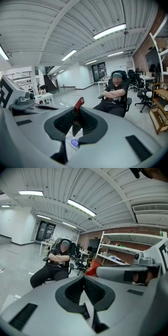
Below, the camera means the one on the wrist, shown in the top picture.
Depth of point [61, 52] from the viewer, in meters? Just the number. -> 2.436
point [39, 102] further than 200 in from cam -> no
